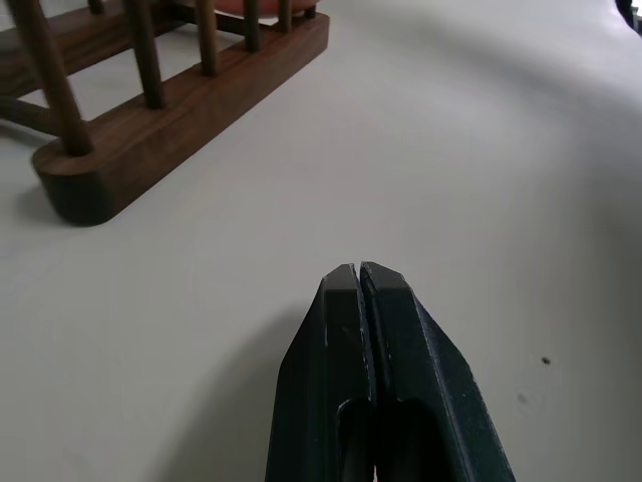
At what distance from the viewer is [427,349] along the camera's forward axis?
65mm

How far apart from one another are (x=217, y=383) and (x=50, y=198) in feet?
0.29

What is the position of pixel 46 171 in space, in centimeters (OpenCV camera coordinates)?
(-8.8, -2.3, 12.5)

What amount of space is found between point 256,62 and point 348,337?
0.586 ft

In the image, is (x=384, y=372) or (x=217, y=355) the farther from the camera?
(x=217, y=355)

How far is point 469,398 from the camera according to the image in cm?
6.0

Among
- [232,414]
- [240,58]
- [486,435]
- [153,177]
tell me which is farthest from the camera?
[240,58]

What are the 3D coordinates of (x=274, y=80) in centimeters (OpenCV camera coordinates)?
(-2.6, -9.0, 22.1)

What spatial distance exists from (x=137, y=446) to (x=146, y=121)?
11.7cm

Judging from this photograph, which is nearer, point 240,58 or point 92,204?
point 92,204

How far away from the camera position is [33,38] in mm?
107

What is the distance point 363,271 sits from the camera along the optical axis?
8.9 centimetres

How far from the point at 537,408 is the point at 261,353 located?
7.3 centimetres

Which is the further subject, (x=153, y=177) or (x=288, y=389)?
(x=153, y=177)

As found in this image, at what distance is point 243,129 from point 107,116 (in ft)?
0.20

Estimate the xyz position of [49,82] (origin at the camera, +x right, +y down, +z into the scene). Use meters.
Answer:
(-0.080, -0.047, 0.115)

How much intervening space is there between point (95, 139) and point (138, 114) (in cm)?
2.2

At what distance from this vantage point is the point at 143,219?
13.8 cm

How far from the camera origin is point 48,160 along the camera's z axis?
0.13 m

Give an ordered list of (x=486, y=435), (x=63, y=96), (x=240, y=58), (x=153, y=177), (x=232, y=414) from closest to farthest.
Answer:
(x=486, y=435) < (x=232, y=414) < (x=63, y=96) < (x=153, y=177) < (x=240, y=58)

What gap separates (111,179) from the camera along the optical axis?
5.29 inches

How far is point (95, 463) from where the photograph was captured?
0.08 m

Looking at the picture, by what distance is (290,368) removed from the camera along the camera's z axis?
0.07 meters
